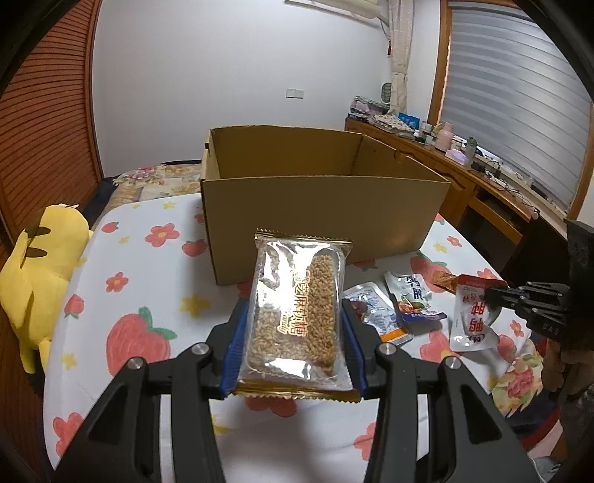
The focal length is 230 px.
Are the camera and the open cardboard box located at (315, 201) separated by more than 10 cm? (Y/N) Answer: Y
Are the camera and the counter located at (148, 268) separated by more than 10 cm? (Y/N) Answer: Y
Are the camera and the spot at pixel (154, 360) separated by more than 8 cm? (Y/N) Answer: Y
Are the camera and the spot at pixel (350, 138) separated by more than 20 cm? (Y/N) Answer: Y
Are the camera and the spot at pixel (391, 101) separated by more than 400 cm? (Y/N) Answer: N
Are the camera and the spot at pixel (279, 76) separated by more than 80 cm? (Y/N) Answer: Y
